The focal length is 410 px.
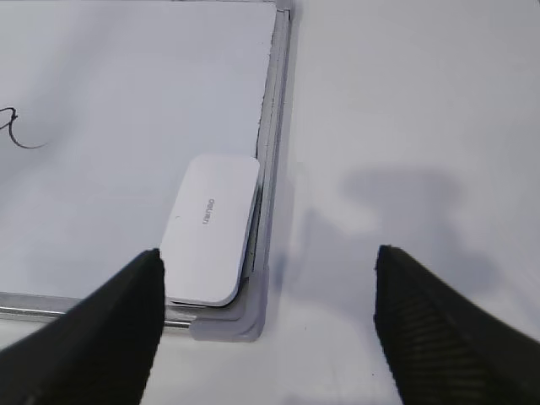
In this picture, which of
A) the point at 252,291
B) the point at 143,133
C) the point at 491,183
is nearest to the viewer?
the point at 252,291

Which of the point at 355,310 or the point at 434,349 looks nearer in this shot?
the point at 434,349

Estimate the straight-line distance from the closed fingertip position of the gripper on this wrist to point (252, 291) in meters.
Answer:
0.19

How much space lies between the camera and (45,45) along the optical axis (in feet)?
1.67

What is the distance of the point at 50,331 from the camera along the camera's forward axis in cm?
7.8

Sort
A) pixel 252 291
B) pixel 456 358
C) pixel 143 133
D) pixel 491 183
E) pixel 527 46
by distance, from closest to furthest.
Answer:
pixel 456 358, pixel 252 291, pixel 491 183, pixel 143 133, pixel 527 46

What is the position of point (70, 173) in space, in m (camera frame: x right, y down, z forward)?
(-0.188, -0.013, 0.390)

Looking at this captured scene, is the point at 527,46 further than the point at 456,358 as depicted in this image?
Yes

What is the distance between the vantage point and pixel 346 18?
0.53 metres

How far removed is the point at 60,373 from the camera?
65 mm

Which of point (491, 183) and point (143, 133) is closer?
point (491, 183)

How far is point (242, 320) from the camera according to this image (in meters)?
0.29

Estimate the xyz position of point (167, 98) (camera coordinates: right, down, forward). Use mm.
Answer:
(-112, -95, 445)

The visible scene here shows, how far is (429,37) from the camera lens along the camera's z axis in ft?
1.63

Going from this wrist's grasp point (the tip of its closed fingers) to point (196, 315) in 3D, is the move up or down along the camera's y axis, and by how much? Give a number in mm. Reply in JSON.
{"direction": "down", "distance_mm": 66}

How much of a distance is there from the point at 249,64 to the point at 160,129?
0.13 m

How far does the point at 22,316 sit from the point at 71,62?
30.5 centimetres

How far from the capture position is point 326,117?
429 mm

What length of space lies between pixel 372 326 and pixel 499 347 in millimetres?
246

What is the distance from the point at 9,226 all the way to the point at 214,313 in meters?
0.20

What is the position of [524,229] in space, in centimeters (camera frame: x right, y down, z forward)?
(20.7, 3.5, 34.2)

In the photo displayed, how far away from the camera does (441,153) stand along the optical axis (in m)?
0.39

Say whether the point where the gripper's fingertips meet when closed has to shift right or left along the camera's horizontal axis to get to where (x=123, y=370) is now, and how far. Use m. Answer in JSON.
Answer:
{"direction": "left", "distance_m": 0.031}

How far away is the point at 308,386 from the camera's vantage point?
0.28 metres

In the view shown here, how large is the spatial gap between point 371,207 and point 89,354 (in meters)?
0.31

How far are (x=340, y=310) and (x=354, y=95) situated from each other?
235mm

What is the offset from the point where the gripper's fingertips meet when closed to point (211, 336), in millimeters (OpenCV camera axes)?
(-41, 79, 170)
